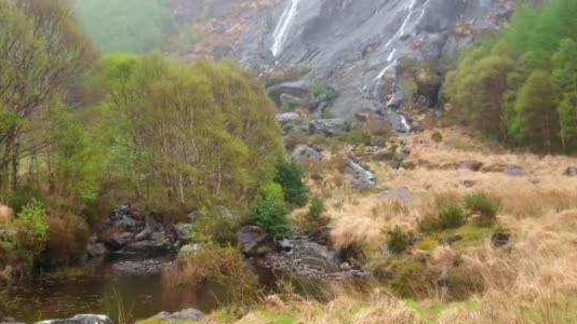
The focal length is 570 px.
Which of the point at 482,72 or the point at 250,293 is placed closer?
the point at 250,293

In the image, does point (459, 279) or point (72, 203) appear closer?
point (459, 279)

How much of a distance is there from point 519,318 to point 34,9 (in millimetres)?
27334

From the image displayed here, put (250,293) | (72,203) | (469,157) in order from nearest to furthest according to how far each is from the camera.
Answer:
(250,293)
(72,203)
(469,157)

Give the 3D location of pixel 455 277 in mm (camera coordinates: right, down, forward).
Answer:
(4220, 2910, 14569)

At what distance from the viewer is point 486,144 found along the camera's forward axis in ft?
183

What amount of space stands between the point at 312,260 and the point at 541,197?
29.5ft

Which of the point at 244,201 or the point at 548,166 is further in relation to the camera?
the point at 548,166

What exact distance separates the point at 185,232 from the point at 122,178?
5.83m

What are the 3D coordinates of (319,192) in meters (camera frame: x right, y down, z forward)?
(2.20, 2.21, 41.02)

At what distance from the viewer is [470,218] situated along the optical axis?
2086cm

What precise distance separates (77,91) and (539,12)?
4905cm

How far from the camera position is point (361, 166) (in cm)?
5256

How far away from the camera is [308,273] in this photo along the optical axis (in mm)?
20743

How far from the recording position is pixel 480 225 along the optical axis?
19.6m

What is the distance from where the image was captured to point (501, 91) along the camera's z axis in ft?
181

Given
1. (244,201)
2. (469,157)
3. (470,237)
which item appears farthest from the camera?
(469,157)

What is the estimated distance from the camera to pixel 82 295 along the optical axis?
17.9 metres

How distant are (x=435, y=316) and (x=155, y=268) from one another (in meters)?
16.4

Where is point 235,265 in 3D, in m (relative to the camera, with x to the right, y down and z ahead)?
(-1.87, 3.60, 19.88)

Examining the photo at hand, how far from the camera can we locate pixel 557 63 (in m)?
43.1

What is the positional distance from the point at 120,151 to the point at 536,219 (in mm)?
21026

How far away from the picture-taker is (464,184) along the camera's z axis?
116 feet
